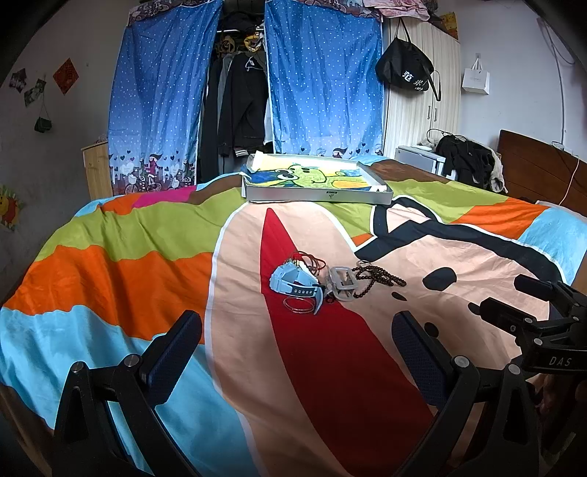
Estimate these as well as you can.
Comparing how far the point at column 204, row 91 and the bedspread at column 110, row 279 are from the camera, the nearer is the bedspread at column 110, row 279.
The estimated depth of the point at column 318, row 431 from the camera is 0.15 meters.
The point at column 302, row 80 lies at roughly 0.97 meters from the camera.
The distance between the lens and the point at column 208, row 248 is 0.38 meters.
In this image, the depth of the point at column 373, row 176 is roughly 0.60 meters.
The real-world distance between the point at column 318, row 431 and the bedspread at column 110, row 279 is approximately 0.37 meters.
Looking through the camera, the point at column 413, row 169 is about 0.75 meters away.
The straight-line distance between the point at column 373, row 176 and the point at column 326, row 363 is 0.53 meters.
